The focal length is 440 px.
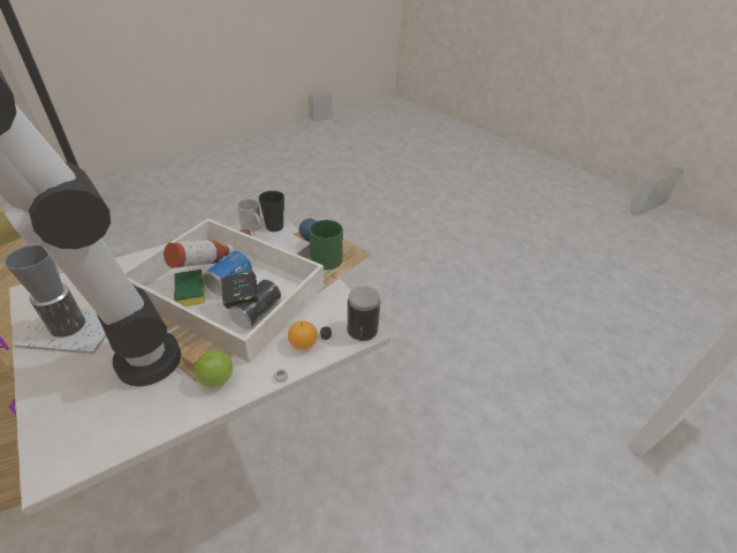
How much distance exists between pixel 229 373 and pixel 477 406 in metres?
1.24

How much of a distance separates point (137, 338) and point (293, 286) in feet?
1.37

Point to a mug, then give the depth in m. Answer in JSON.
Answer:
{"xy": [326, 248], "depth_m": 1.188}

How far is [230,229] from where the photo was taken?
123.6 centimetres

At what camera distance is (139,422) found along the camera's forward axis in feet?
2.84

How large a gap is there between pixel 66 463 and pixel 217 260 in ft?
1.75

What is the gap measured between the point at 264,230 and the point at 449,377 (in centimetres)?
107.1

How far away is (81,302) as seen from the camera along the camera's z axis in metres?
1.10

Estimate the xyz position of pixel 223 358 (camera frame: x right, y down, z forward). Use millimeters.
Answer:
(-300, 171, 910)

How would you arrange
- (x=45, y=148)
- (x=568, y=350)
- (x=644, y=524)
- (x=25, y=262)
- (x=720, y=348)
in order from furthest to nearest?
(x=568, y=350)
(x=644, y=524)
(x=720, y=348)
(x=25, y=262)
(x=45, y=148)

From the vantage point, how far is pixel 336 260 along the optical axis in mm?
1232

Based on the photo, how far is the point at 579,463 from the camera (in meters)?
1.67

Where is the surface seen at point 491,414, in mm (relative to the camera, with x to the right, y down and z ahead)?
(507, 569, 1813)

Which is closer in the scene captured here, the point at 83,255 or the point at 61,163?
the point at 61,163

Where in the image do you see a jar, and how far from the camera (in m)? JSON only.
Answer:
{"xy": [363, 313], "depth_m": 0.981}

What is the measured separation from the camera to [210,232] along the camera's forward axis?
50.74 inches

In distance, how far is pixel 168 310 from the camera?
3.405ft

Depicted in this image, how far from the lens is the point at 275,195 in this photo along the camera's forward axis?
1351mm

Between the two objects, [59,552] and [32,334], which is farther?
[59,552]

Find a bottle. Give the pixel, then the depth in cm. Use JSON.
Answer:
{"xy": [195, 252], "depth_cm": 106.4}
